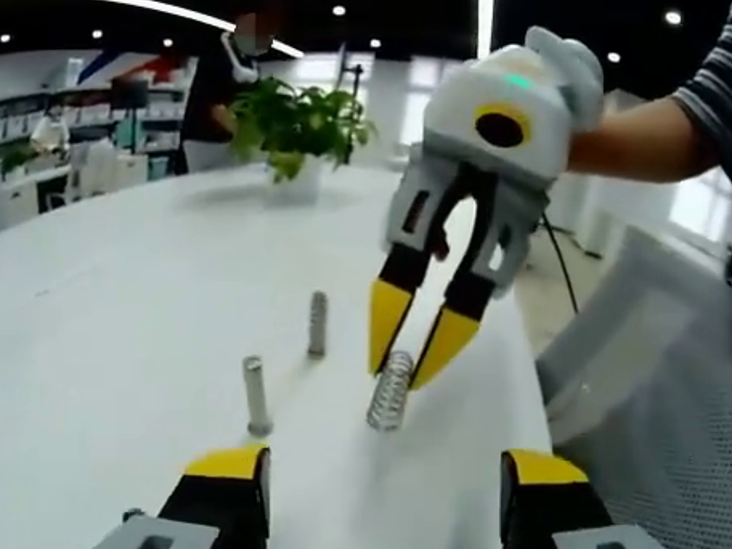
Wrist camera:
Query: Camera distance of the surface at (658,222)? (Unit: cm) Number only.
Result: 257.1
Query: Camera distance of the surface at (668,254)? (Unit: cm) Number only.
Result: 21.6
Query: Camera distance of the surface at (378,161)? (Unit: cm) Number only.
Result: 436.5
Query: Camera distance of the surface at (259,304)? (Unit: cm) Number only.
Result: 35.6
